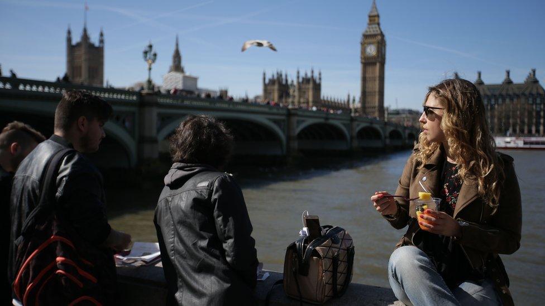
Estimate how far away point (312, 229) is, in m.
2.014
